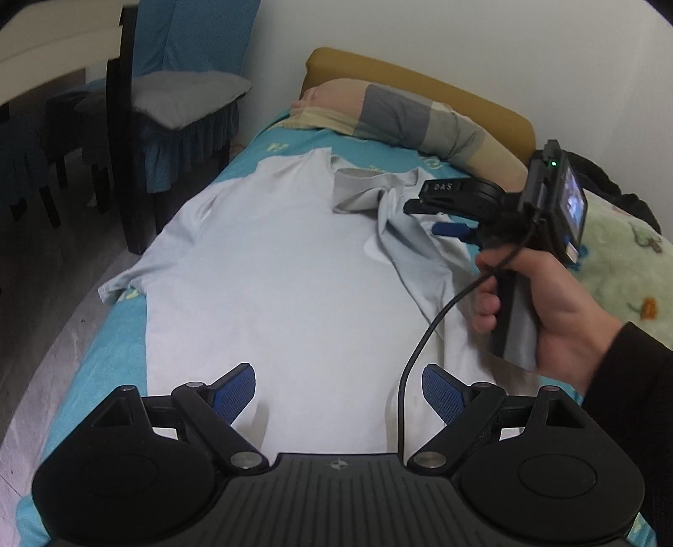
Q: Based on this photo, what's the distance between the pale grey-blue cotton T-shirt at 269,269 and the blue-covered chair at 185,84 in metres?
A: around 0.767 m
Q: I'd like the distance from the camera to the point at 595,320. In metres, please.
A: around 0.199 m
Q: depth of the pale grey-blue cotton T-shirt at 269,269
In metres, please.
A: around 0.299 m
